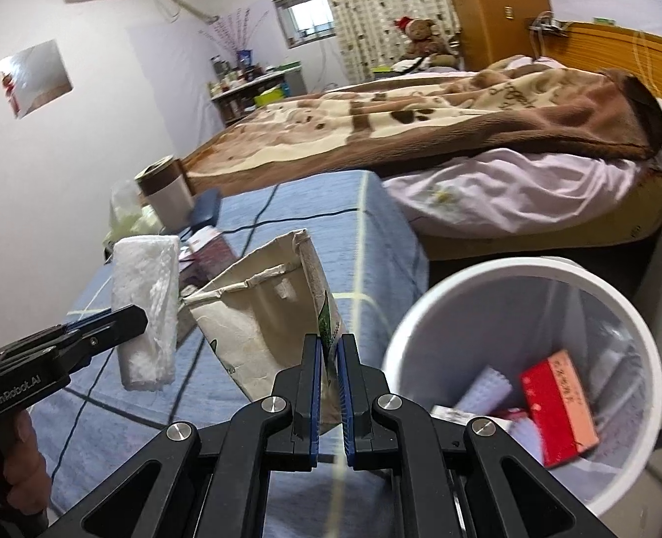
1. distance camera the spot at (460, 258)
About 24.7 inches
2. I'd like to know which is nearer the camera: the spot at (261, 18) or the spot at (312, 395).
The spot at (312, 395)
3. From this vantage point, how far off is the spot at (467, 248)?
About 23.9 inches
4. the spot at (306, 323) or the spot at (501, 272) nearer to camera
The spot at (306, 323)
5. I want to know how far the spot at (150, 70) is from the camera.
About 58.8 inches
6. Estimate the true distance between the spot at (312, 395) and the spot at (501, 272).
About 9.5 inches
